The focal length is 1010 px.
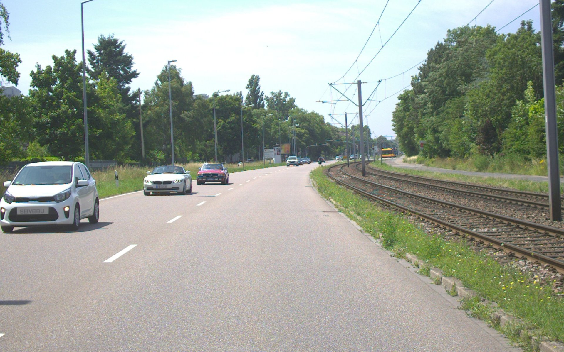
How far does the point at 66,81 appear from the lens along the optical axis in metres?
75.6

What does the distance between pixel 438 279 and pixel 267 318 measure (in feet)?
11.6

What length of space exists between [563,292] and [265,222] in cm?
1237

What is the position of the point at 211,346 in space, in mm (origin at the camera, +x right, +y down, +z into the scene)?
(-540, 1361, 7921)

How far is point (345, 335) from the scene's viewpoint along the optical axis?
8.60m

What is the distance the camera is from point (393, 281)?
39.5 ft

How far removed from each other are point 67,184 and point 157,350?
48.9 ft

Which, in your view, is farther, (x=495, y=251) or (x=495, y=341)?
(x=495, y=251)

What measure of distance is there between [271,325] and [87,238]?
10215mm

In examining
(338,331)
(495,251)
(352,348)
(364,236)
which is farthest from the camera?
(364,236)

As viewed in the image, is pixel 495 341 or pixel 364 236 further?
pixel 364 236

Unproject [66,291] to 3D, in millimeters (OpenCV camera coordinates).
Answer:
(-2376, 1316, 11187)

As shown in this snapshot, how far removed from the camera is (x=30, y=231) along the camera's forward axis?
2045 centimetres

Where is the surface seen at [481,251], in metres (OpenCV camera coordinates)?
(2.94, 1.15, 14.70)

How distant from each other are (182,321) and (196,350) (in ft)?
4.40

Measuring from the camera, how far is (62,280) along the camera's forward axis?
11996mm

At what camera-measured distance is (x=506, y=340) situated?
8191 mm

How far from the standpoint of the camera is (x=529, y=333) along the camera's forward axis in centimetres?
802

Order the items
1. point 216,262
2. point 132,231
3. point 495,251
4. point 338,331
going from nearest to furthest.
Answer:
point 338,331, point 216,262, point 495,251, point 132,231

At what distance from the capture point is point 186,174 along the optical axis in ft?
143

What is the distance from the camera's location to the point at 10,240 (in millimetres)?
18268

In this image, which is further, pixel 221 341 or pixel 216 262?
pixel 216 262

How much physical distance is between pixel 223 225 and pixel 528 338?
1403 centimetres
